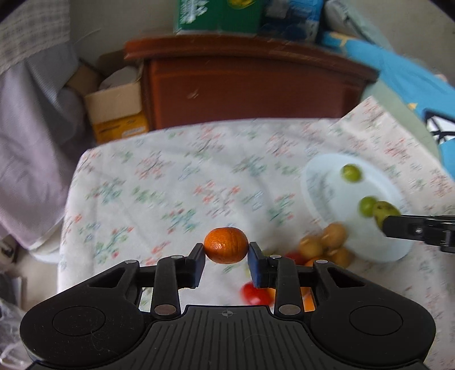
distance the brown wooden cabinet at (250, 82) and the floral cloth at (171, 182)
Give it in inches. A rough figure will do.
About 8in, straight-line.
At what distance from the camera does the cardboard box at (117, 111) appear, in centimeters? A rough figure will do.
Close to 39cm.
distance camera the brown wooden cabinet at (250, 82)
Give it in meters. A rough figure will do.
It's roughly 0.31m from the lens.
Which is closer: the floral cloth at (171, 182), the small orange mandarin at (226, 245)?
The small orange mandarin is nearer the lens.
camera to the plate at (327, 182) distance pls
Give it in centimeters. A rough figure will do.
Close to 29cm.
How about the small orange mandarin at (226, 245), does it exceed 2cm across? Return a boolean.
True
